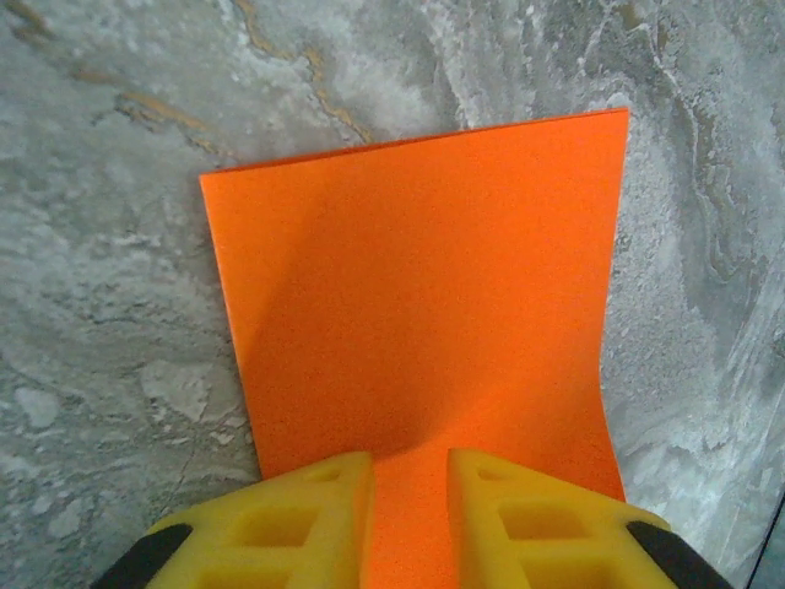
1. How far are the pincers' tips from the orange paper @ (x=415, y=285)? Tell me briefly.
The orange paper @ (x=415, y=285) sits 38 millimetres from the gripper's fingertips.
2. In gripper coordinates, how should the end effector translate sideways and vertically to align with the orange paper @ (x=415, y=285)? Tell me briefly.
Move 2 millimetres to the right and 37 millimetres up.
